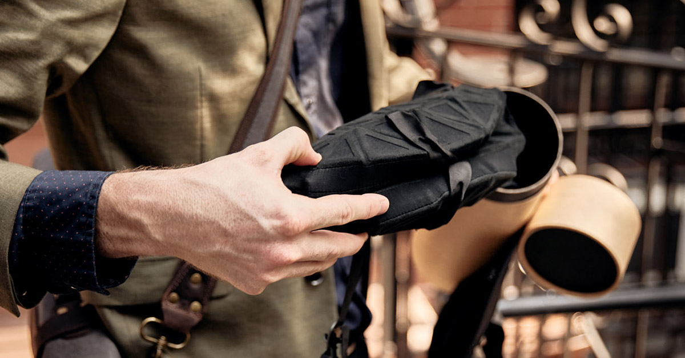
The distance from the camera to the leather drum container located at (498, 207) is 0.625 metres.
